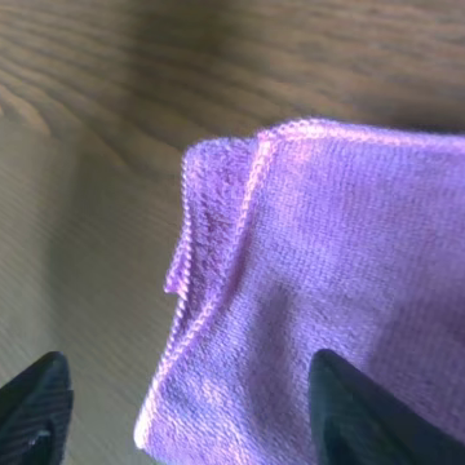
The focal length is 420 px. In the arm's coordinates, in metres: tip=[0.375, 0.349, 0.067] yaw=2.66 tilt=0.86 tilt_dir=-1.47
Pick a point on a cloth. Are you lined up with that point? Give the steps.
Cloth: pixel (386, 246)
Spot straight below the gripper: (229, 377)
Offset right in the picture ~ 0.041 m
Offset up in the picture ~ 0.033 m
Picture right, in the arm's axes = (cos(yaw), sin(yaw)) = (cos(2.66), sin(2.66)) = (-0.886, 0.463)
Picture up, in the arm's axes = (-sin(yaw), cos(yaw)) = (-0.463, -0.886)
Move = offset right * picture right + offset up * picture up = 0.041 * (-0.886, 0.463) + 0.033 * (-0.463, -0.886) = (-0.052, -0.010) m
New position = tip + move = (0.375, 0.349) + (-0.052, -0.010) = (0.323, 0.339) m
Distance to move = sqrt((-0.052)**2 + (-0.010)**2) = 0.053 m
Lined up (within 0.02 m)? 0.053 >= 0.02, so no
